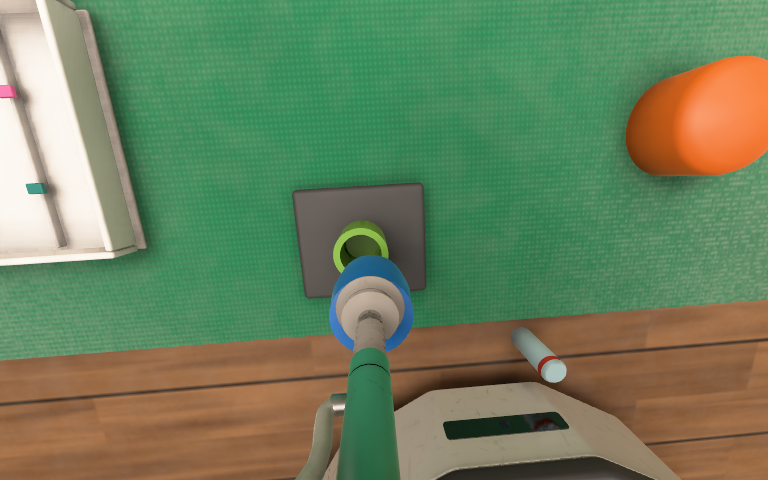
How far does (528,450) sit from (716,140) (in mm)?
373

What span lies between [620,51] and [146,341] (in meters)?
0.706

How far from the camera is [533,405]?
1.136ft

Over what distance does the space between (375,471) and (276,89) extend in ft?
1.192

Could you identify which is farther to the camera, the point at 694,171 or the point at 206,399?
the point at 206,399

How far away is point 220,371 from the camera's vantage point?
39.9 centimetres

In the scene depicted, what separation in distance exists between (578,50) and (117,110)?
1.768ft

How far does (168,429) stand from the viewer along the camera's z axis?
415 millimetres

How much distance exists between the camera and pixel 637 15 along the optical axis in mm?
325

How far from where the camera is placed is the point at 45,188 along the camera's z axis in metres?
0.315

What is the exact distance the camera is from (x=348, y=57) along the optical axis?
31.9 cm

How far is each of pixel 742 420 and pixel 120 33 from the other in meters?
1.041

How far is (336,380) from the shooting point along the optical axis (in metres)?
0.412

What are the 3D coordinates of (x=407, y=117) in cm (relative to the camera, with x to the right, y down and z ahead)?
(2.8, -14.7, 33.6)

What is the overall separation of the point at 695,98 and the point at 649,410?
46.6cm

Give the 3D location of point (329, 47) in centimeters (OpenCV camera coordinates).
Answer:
(-6.2, -21.8, 31.6)

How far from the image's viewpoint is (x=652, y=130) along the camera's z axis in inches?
12.59

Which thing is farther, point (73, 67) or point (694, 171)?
point (694, 171)

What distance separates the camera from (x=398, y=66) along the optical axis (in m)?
0.324

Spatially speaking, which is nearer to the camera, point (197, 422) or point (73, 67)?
point (73, 67)

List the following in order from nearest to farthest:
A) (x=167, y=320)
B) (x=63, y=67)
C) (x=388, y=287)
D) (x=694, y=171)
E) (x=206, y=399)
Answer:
(x=388, y=287) → (x=63, y=67) → (x=694, y=171) → (x=167, y=320) → (x=206, y=399)

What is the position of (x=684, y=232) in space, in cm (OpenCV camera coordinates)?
(41.4, -1.0, 38.5)

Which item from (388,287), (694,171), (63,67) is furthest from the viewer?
(694,171)
